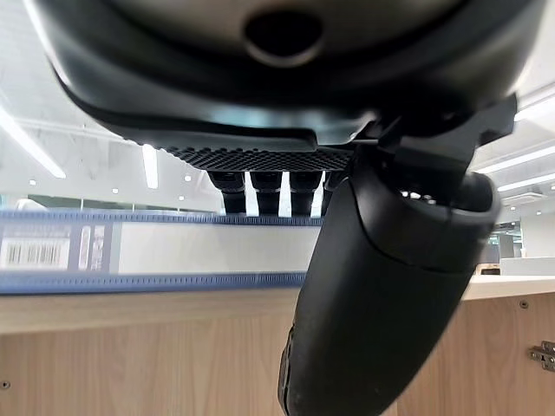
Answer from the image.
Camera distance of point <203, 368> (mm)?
Approximately 283 millimeters.
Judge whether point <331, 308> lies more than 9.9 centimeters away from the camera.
Nope.
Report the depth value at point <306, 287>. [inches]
Approximately 3.2 inches.
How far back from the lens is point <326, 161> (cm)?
Approximately 8.4 centimeters.
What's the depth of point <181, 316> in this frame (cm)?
Approximately 11.6 centimeters.
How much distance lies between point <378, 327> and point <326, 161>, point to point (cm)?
Approximately 5.0 centimeters.
